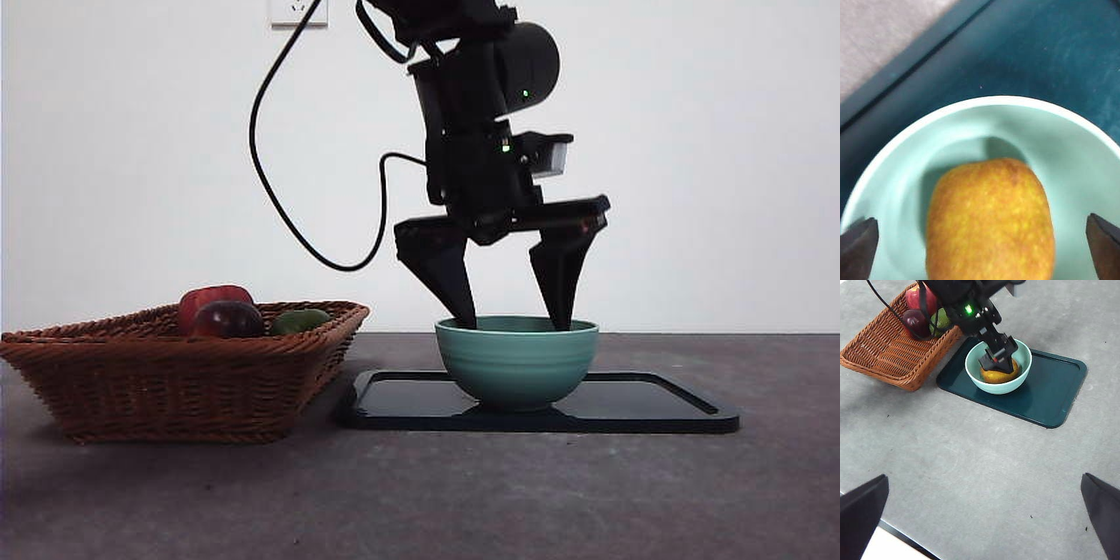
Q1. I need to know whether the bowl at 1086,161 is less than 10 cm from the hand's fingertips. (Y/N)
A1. Y

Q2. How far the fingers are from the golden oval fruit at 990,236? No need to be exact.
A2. 1 cm

